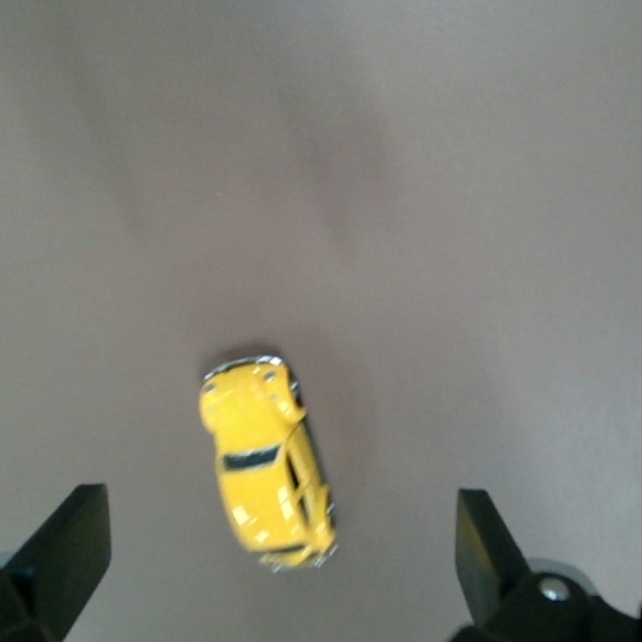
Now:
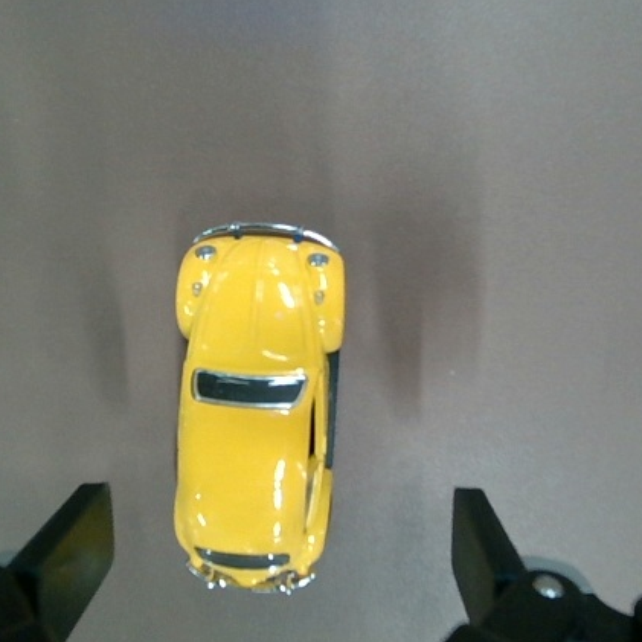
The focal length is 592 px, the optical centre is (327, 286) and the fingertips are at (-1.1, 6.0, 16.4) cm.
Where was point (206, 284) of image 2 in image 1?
[215, 405]
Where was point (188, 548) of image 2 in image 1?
[249, 553]
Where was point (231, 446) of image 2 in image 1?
[250, 492]
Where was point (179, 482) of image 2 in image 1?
[230, 518]
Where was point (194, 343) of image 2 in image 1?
[217, 441]
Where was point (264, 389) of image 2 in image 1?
[258, 457]
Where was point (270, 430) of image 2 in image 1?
[268, 479]
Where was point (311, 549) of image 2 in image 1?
[322, 536]
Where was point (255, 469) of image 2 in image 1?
[267, 501]
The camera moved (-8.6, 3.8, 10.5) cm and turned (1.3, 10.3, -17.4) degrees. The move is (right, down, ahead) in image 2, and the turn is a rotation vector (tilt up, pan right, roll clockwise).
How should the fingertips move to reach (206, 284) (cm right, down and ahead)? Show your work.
Match in image 1: (215, 405)
Lens distortion: small
Corrected for the turn = (215, 405) rotated by (-1.3, -10.3, 17.4) degrees = (65, 368)
Parallax in x = 65 - 206 = -141 px
Pixels from centre = 65 - 327 = -262 px
Depth = (focal length * move right - pixels from centre * move ahead) / parallax = (592 * (-8.6) - (-262) * 10.5) / (-141) = (-5091.2 - (-2751)) / (-141) = -2340.2 / (-141) = 16.6 cm
Right of the camera = (x - centre x) * depth / focal length = (206 - 327) * 16.6 / 592 = -3.4 cm
Down from the camera = (y - centre y) * depth / focal length = (284 - 286) * 16.6 / 592 = -0.1 cm
Offset = (right, down, depth) - fingertips = (-3.4, -0.1, 16.6) - (-1.1, 6.0, 16.4) = (-2.3, -6.1, 0.2) cm
Would closing now pinch that exact spot? no
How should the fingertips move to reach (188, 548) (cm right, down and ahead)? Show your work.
Match in image 1: (249, 553)
Lens distortion: small
Corrected for the turn = (249, 553) rotated by (-1.3, -10.3, 17.4) degrees = (52, 529)
Parallax in x = 52 - 188 = -136 px
Pixels from centre = 52 - 327 = -275 px
Depth = (focal length * move right - pixels from centre * move ahead) / parallax = (592 * (-8.6) - (-275) * 10.5) / (-136) = (-5091.2 - (-2887.5)) / (-136) = -2203.7 / (-136) = 16.2 cm
Right of the camera = (x - centre x) * depth / focal length = (188 - 327) * 16.2 / 592 = -3.8 cm
Down from the camera = (y - centre y) * depth / focal length = (548 - 286) * 16.2 / 592 = 7.2 cm
Offset = (right, down, depth) - fingertips = (-3.8, 7.2, 16.2) - (-1.1, 6.0, 16.4) = (-2.7, 1.2, -0.2) cm
Would closing now pinch that exact spot? maybe
